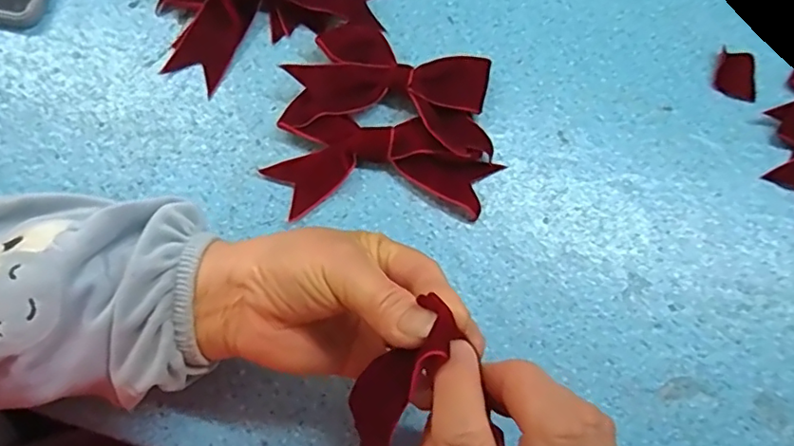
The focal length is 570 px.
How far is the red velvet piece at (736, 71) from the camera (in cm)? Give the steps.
Endpoints: (723, 46), (754, 101)
Physical span ≈ 4.3 cm
Span in pixels = √((754 - 723)² + (101 - 46)²) = 63 px
Depth = focal length × physical span / span in pixels = 570 × 4.3 / 63 = 38.9 cm
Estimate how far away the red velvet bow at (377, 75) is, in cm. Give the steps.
Endpoints: (281, 66), (483, 104)
Physical span ≈ 13.5 cm
Span in pixels = √((483 - 281)² + (104 - 66)²) = 206 px
Depth = focal length × physical span / span in pixels = 570 × 13.5 / 206 = 37.4 cm
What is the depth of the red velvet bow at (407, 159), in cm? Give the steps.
Endpoints: (262, 169), (504, 167)
Physical span ≈ 15.3 cm
Span in pixels = √((504 - 262)² + (169 - 167)²) = 242 px
Depth = focal length × physical span / span in pixels = 570 × 15.3 / 242 = 36.0 cm
